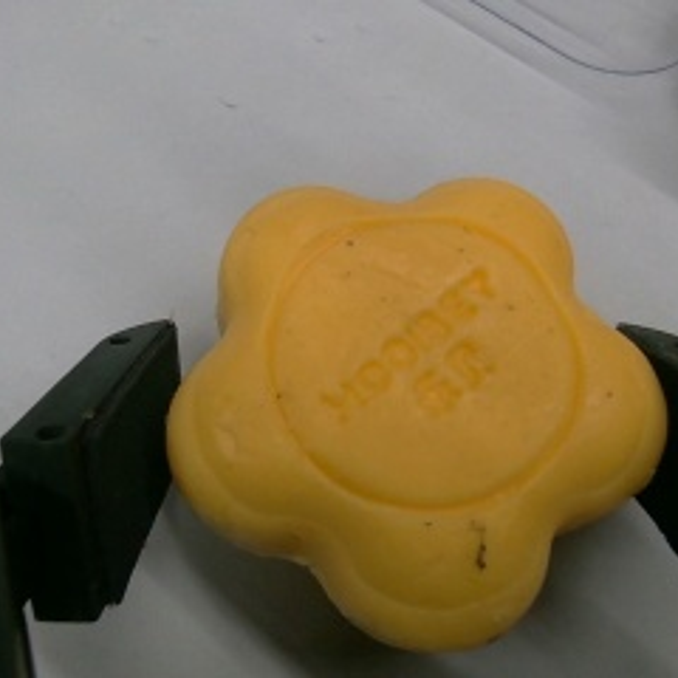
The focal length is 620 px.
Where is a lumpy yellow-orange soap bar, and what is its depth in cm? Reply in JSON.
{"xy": [416, 416], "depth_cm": 7.2}
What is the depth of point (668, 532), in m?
0.080
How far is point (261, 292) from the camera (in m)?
0.078
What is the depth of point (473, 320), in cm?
7.6
